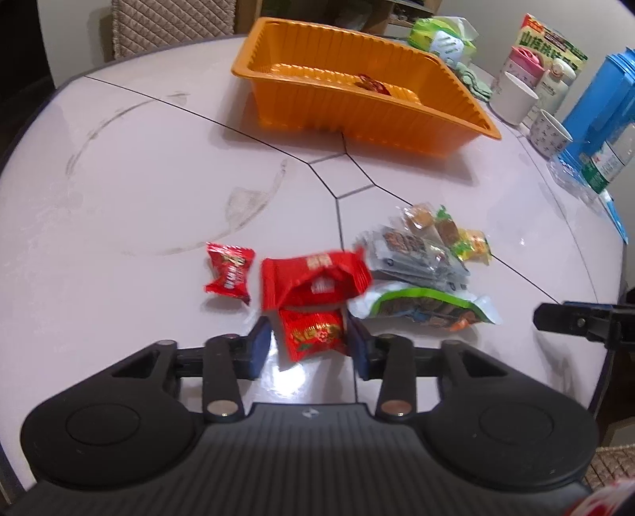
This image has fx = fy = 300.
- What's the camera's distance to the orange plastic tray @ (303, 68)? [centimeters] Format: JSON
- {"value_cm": 35.9}
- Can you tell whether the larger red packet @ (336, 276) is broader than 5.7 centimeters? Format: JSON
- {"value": false}
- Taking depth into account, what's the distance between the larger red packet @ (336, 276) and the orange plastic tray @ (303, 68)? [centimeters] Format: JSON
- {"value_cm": 33.4}
